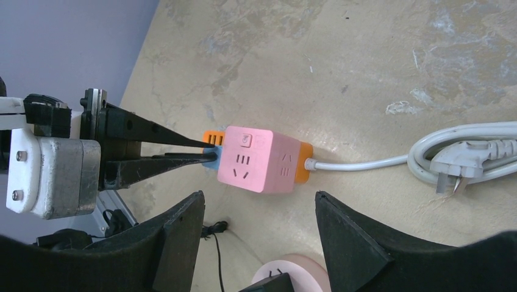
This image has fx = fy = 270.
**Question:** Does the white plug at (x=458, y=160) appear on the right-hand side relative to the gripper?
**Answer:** yes

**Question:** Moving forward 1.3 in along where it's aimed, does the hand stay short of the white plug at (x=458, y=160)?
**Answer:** yes

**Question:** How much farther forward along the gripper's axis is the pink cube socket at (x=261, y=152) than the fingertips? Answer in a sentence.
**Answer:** Looking down the gripper's axis, the fingertips are behind the pink cube socket at (x=261, y=152) by 8.6 cm.

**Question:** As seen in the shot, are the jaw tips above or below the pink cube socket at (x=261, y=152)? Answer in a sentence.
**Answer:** The jaw tips appear below the pink cube socket at (x=261, y=152) in the shot.

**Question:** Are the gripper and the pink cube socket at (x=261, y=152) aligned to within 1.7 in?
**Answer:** no

